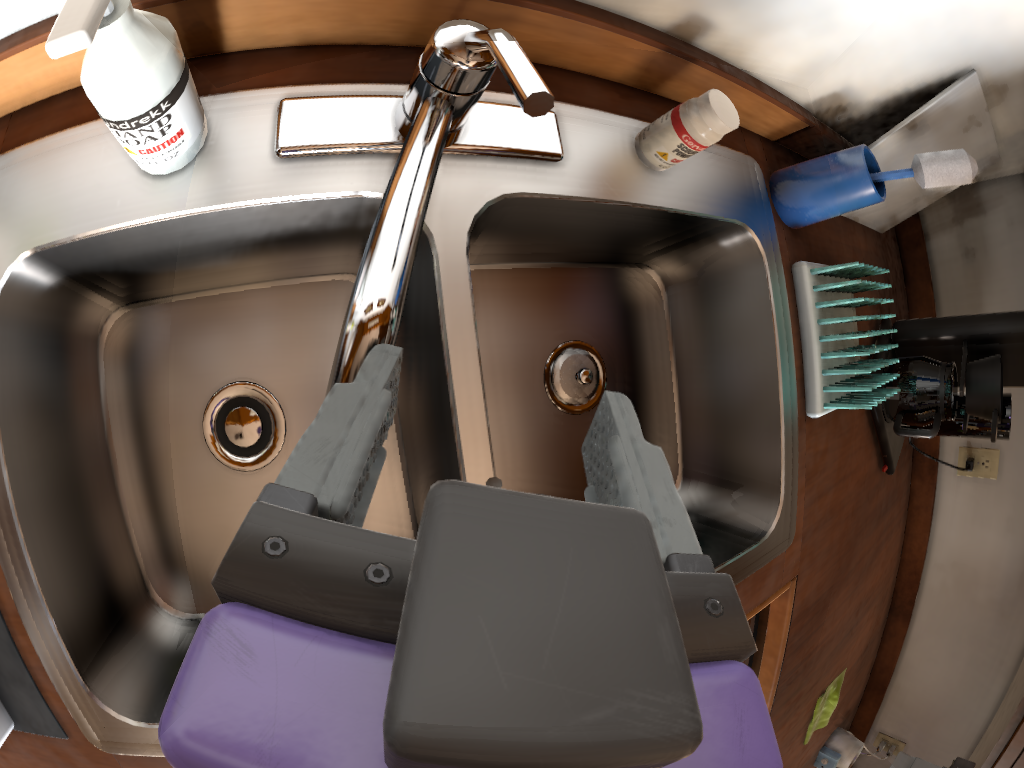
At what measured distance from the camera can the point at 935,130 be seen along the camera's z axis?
0.310 meters

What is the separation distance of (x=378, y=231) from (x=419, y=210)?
0.077 ft

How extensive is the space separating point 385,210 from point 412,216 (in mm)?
12

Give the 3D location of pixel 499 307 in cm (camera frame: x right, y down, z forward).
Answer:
(-1.4, -8.7, 49.1)

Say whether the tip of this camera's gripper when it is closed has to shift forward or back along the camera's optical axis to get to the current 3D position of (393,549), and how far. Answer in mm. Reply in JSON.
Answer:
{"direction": "back", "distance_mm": 91}

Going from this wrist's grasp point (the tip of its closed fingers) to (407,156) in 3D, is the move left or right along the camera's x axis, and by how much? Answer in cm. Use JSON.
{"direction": "left", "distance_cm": 4.6}

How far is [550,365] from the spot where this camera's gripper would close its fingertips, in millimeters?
362

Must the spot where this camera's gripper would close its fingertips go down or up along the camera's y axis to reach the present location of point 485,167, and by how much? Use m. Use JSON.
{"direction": "up", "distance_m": 0.169}

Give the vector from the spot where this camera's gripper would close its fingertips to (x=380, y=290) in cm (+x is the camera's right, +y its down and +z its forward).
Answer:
(-4.4, -4.1, -0.3)

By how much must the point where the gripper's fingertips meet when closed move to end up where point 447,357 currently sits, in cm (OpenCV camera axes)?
(-3.8, -2.4, 13.4)

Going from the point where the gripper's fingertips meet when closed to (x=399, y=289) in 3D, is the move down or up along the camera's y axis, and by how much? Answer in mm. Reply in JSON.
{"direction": "up", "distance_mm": 42}

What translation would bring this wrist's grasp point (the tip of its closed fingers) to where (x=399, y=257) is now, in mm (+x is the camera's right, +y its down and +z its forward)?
(-39, -56, 6)

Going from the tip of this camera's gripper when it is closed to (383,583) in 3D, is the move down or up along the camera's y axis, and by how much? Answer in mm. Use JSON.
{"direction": "down", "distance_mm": 25}

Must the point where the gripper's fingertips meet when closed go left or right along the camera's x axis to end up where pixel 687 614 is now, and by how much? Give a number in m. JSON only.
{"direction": "right", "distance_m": 0.037}

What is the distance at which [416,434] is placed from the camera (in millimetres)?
391

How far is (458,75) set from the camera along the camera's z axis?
7.71 inches

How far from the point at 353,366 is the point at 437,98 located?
0.173 meters

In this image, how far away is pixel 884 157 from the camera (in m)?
0.382

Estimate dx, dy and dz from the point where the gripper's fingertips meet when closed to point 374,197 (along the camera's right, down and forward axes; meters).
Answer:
(-0.089, -0.134, 0.114)

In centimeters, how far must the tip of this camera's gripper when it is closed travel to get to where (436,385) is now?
16.7
